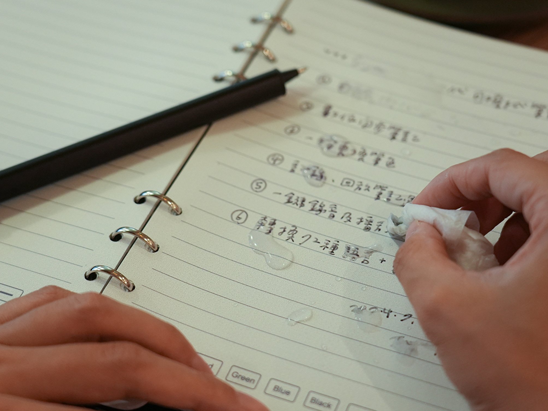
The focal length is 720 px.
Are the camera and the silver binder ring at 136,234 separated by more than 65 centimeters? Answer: No.
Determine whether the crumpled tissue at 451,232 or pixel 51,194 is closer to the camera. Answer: The crumpled tissue at 451,232 is nearer.
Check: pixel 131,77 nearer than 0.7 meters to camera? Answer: Yes.
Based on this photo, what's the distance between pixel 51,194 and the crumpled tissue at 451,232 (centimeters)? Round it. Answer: roughly 15 centimeters
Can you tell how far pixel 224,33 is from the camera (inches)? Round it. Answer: I'd estimate 13 inches.
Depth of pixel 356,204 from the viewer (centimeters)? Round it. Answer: Looks like 28 centimeters.
